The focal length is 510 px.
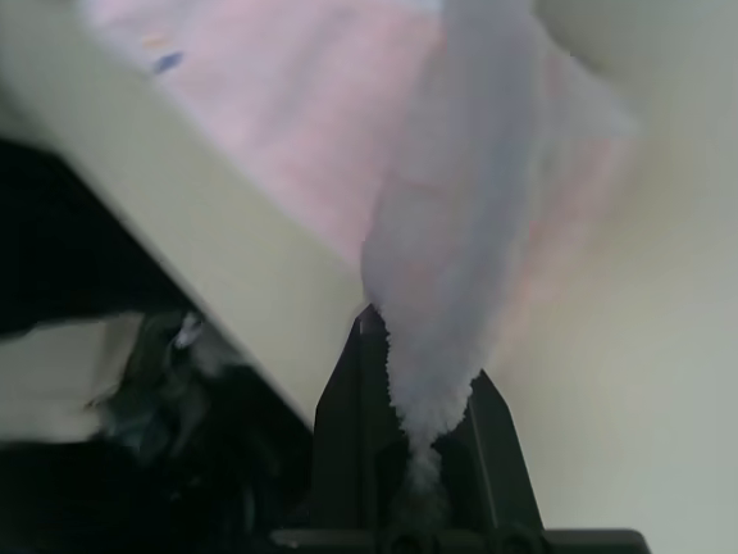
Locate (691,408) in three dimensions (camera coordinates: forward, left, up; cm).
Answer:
(19.0, -12.1, -5.0)

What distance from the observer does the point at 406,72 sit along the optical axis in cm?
23.1

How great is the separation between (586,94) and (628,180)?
37 millimetres

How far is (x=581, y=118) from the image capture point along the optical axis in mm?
195

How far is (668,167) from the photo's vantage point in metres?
0.185

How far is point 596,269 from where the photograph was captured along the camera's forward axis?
7.86 inches

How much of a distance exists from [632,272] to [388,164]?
11.4 cm

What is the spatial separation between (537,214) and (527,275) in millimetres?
25

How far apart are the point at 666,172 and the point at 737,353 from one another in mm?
70

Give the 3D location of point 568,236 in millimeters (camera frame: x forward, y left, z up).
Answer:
(202, -79, 16)

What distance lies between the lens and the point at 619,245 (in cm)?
19.5

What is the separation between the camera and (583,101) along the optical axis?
19.5cm

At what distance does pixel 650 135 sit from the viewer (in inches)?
7.37

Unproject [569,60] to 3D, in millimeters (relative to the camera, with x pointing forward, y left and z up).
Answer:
(197, -78, 84)

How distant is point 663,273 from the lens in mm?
189

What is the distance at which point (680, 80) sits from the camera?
0.598 feet

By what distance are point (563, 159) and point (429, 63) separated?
74mm

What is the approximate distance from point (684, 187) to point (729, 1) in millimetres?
63
